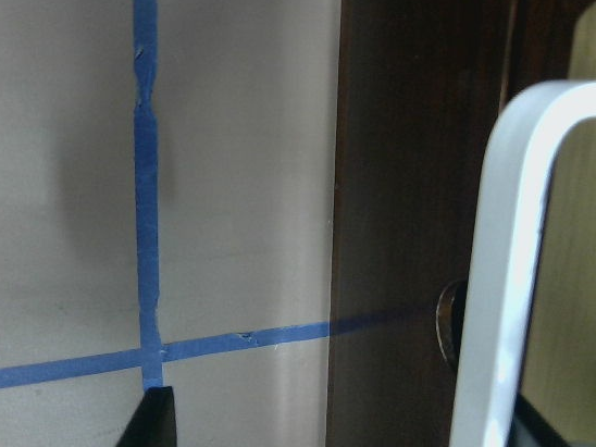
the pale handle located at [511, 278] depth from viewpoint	119 millimeters
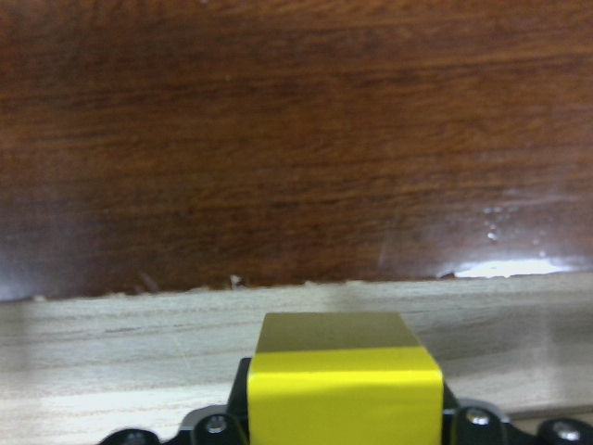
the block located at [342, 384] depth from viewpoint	108 millimeters
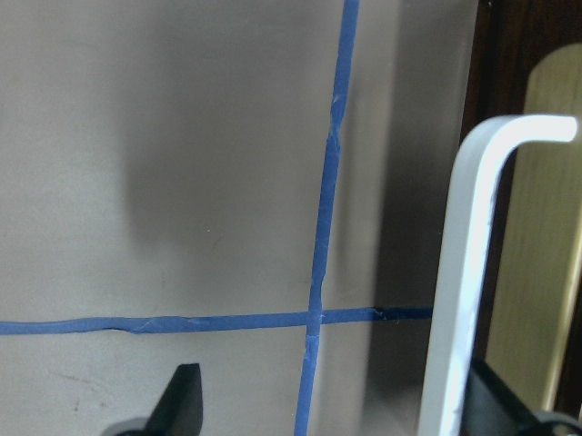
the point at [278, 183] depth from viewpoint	266 millimeters
